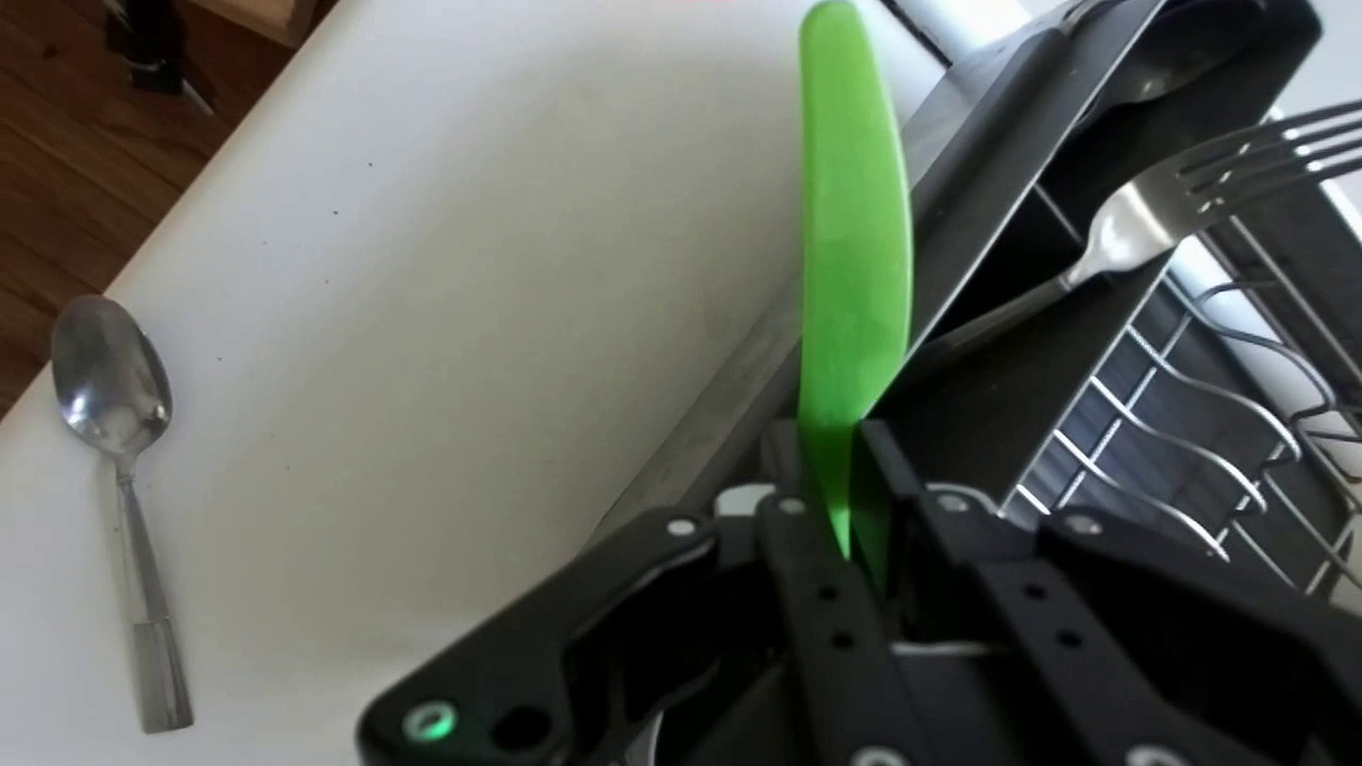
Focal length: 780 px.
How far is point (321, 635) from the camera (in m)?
0.310
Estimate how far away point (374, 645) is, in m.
0.316
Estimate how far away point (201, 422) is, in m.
0.291
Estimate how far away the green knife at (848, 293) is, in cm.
15.6
